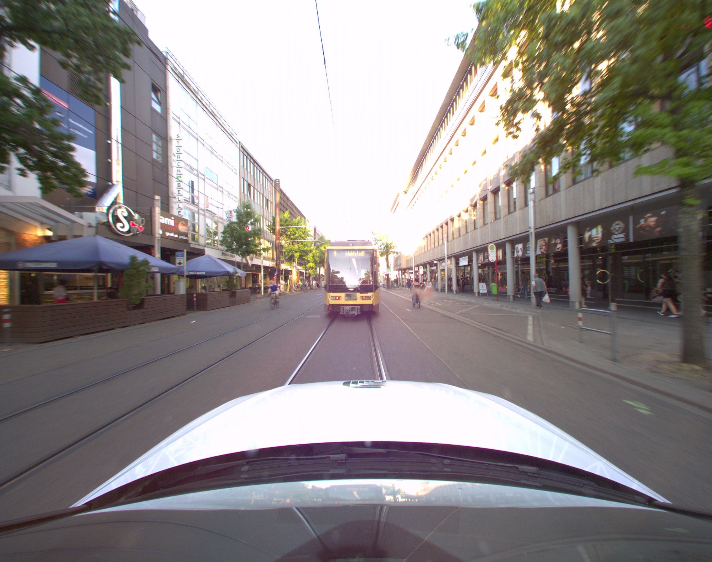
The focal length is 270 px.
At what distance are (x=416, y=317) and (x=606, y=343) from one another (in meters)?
6.15

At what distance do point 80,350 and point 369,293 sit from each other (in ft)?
26.7

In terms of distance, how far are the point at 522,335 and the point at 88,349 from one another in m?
11.3

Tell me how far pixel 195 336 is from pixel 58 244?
9.83 meters

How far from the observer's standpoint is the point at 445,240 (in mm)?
28832

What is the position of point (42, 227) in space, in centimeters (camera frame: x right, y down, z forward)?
(-1349, -215, 1128)

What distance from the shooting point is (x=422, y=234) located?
39120 millimetres

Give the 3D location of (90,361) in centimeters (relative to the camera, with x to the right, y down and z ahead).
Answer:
(-551, 165, 543)

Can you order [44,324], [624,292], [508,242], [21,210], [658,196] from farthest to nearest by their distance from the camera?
[508,242]
[624,292]
[21,210]
[658,196]
[44,324]

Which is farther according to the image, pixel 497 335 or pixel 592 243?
pixel 592 243

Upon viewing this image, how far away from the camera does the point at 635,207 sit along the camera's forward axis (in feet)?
31.4

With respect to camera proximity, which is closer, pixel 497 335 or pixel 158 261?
pixel 497 335

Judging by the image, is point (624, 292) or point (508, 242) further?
point (508, 242)

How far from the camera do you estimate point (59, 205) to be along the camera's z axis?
1213 cm

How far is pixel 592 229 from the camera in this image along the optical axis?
10.9 metres

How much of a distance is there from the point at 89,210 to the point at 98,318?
8659 millimetres

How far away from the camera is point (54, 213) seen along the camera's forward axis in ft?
34.7

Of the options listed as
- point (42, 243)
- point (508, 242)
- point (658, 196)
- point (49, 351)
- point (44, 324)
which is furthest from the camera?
point (508, 242)

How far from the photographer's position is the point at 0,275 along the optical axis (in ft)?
34.0

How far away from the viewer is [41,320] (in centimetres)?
702

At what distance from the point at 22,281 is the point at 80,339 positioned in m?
6.54

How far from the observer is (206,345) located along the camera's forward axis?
6819 millimetres

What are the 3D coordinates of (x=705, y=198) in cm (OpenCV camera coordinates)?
(1117, -259, 864)
